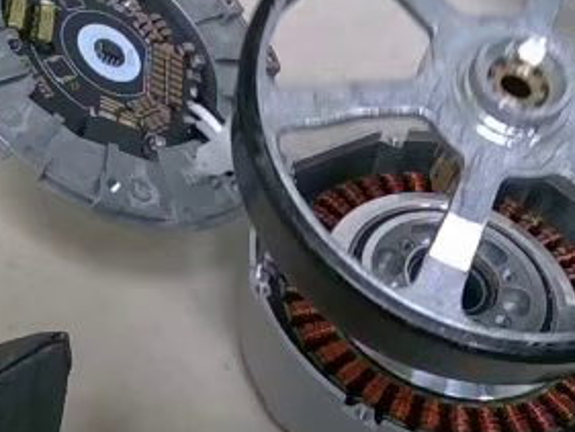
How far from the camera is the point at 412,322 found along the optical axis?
115mm

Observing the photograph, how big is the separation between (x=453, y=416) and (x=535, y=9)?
2.86 inches

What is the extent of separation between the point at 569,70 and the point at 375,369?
0.209ft

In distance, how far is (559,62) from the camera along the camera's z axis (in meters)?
0.120

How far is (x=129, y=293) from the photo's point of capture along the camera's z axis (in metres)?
0.178

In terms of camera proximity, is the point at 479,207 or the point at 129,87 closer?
the point at 479,207

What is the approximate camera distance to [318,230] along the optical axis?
0.118m

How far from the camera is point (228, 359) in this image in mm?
172

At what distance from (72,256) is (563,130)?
0.109m

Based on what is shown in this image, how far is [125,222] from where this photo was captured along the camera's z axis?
0.149 metres

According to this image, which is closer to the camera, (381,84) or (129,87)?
(381,84)

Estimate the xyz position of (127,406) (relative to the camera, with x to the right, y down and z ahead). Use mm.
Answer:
(-32, 38, 160)

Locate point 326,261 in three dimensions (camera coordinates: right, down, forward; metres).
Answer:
(0.006, 0.007, 0.117)

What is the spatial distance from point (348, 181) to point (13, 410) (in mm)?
109

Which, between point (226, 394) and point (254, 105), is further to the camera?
point (226, 394)

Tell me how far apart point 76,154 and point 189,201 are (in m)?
0.023

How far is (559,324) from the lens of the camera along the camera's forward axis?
153 mm

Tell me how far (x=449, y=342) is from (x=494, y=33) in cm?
4.6

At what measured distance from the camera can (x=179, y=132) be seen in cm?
16.5

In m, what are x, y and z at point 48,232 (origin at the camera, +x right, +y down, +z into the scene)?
(-0.055, 0.004, 0.184)

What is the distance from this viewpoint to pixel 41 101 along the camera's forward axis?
0.149 metres
